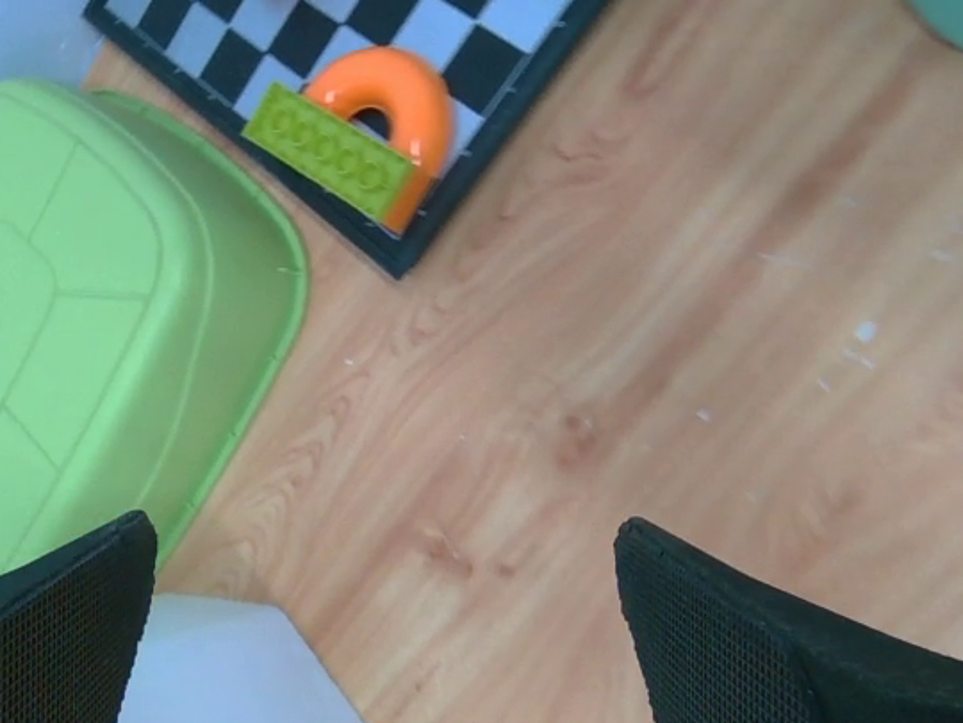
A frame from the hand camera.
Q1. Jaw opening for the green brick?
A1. 33 millimetres

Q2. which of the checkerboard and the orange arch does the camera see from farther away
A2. the checkerboard

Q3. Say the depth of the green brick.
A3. 376 millimetres

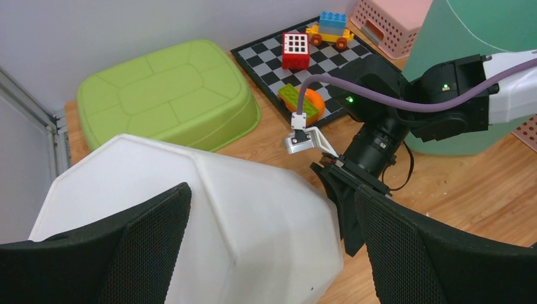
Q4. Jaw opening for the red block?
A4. 62 millimetres

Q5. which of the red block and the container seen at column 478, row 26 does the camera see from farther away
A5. the red block

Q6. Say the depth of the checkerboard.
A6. 680 millimetres

